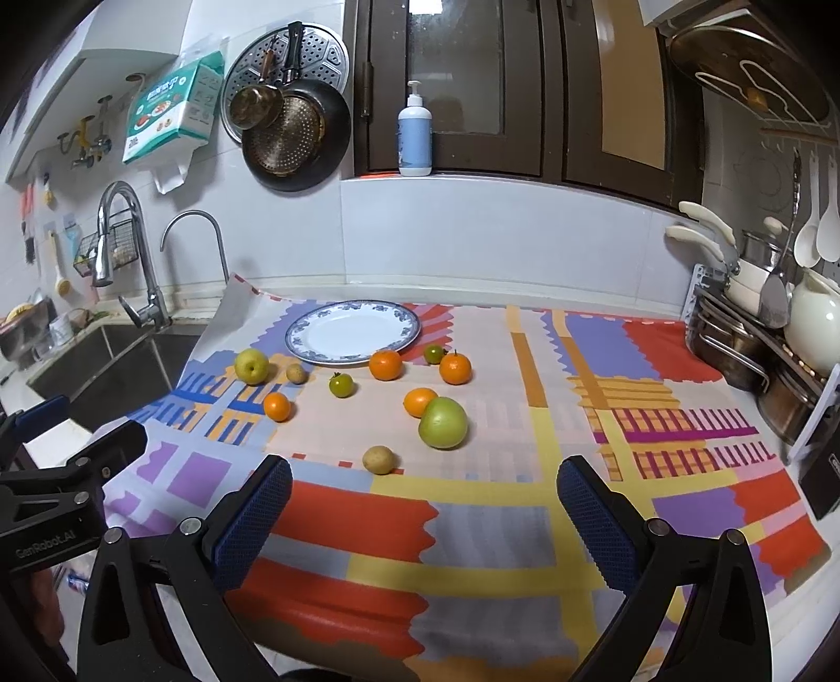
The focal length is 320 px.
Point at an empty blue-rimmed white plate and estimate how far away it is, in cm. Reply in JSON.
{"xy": [353, 315], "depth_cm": 55.9}
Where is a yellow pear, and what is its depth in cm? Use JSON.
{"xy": [251, 366], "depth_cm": 37.0}
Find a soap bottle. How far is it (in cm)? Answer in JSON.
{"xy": [415, 137], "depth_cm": 44.8}
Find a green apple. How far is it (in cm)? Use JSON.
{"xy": [442, 423], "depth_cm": 28.5}
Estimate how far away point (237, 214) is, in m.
0.538
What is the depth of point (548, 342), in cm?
49.3
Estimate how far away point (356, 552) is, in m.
0.209
